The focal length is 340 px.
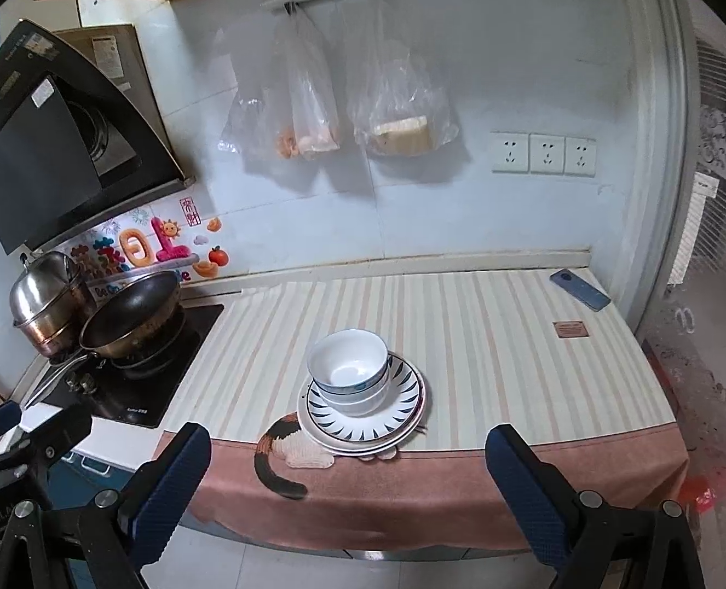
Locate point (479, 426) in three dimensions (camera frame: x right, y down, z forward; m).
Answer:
(0.180, 0.198, 0.467)

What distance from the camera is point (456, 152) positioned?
646 millimetres

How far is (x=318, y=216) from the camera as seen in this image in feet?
2.52

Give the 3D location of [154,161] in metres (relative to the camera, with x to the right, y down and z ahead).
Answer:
(-0.439, -0.301, 0.587)

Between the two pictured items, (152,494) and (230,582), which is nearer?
(152,494)

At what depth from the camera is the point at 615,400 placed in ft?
1.45

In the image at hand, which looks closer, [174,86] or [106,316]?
[174,86]

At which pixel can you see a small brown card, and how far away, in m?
(571, 329), 0.589 m

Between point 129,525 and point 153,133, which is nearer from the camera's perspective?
point 129,525

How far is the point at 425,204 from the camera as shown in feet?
2.38

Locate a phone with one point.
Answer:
(580,290)

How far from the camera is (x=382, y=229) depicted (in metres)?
0.78

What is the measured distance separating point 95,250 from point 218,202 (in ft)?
1.76

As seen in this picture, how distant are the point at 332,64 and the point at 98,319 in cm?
81.9

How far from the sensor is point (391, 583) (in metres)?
0.80

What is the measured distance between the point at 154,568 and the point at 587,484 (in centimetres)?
152.6

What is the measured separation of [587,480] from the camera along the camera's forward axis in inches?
13.83

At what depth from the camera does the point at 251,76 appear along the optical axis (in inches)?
20.97

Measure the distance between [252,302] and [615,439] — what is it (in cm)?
84.8
